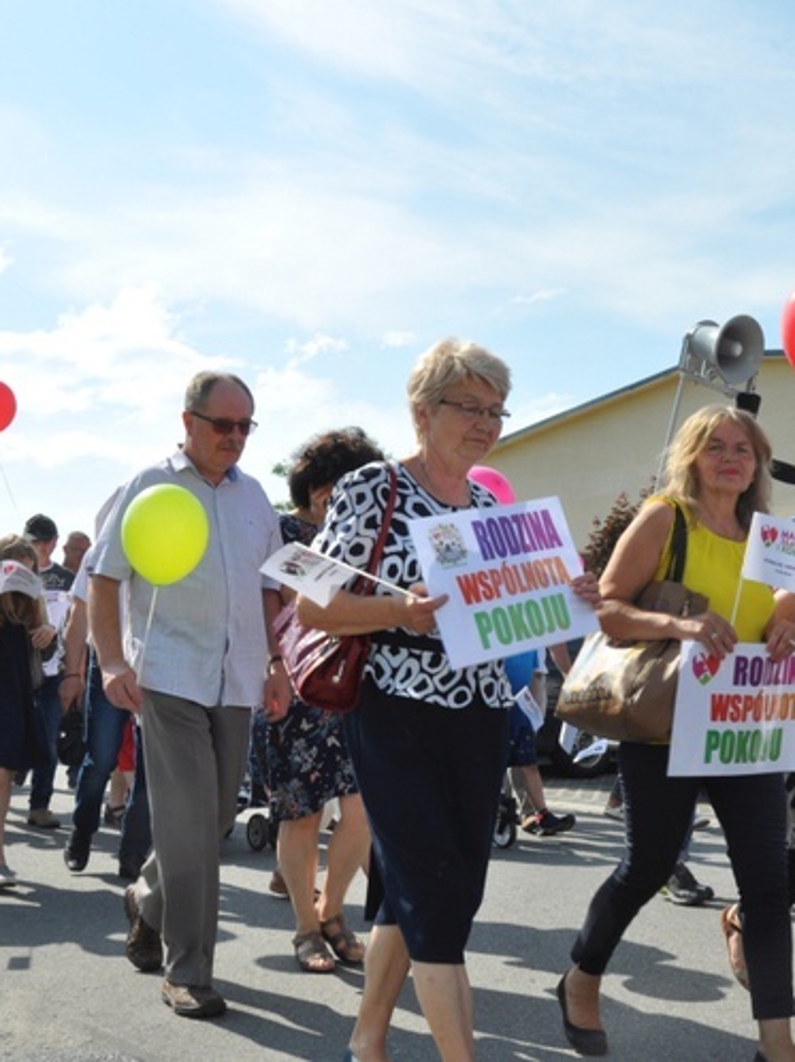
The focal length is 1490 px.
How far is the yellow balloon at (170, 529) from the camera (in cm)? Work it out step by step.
Edge pixels: (165, 483), (165, 586)
True size ≈ 33.7 cm
Size in pixels = 586 - 483 = 103 px
Distance = focal length · true size / size in pixels = 1490 · 33.7 / 103 = 487.5 cm
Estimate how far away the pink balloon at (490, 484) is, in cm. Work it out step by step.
Edge pixels: (472, 466), (514, 501)
True size ≈ 27.2 cm
Size in pixels = √((514 - 472)² + (501 - 466)²) = 55 px
Distance = focal length · true size / size in pixels = 1490 · 27.2 / 55 = 736.9 cm
